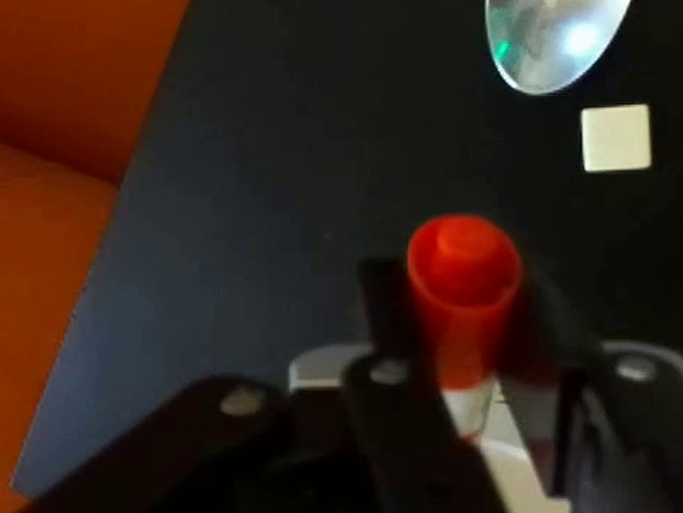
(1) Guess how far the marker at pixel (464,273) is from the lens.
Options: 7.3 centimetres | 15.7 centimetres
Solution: 15.7 centimetres
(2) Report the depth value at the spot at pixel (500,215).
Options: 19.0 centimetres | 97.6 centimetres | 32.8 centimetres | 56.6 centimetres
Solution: 32.8 centimetres
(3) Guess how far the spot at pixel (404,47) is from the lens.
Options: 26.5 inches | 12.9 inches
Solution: 12.9 inches
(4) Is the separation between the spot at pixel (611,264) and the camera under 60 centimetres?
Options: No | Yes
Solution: Yes
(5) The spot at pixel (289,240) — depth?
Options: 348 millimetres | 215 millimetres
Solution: 348 millimetres
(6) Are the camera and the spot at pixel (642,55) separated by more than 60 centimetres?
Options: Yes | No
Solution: No
